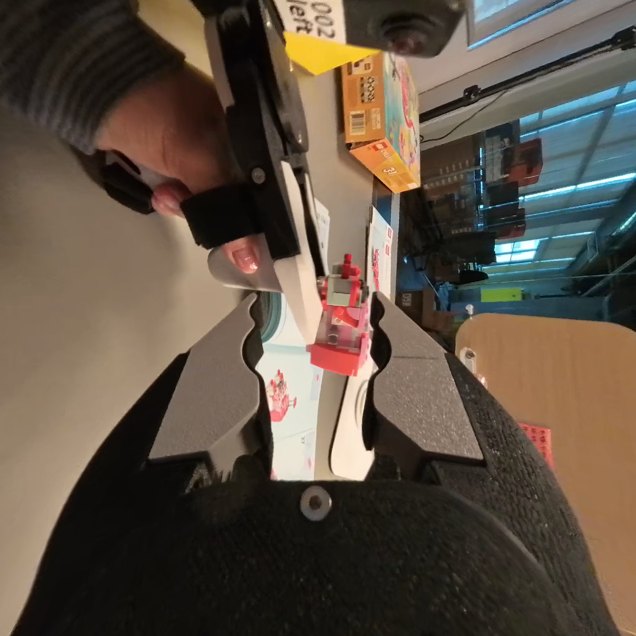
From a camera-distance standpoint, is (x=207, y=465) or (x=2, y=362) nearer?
(x=207, y=465)

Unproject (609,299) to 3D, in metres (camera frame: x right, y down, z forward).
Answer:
(4.831, -0.305, 4.430)

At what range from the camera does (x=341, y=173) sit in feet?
1.35

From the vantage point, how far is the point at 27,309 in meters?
0.13

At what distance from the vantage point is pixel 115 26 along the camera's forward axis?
91mm

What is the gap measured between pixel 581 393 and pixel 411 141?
0.51 m

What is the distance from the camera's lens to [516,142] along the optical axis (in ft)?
9.87

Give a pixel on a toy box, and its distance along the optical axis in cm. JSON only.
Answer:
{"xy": [382, 113], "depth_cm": 39.0}

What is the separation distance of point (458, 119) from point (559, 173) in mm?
2388

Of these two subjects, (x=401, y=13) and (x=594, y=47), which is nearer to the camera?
(x=401, y=13)

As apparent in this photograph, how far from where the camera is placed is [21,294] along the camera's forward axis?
129mm

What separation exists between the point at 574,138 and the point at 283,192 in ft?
17.17

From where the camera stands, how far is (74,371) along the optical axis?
0.14 metres

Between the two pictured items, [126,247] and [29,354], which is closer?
[29,354]

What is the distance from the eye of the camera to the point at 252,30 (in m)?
0.10

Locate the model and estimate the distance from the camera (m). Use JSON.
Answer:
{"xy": [344, 330], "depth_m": 0.166}

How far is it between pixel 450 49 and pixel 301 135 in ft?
12.15

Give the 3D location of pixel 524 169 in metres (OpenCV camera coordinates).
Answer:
(2.534, -1.816, 3.269)

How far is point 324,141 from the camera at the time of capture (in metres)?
0.37
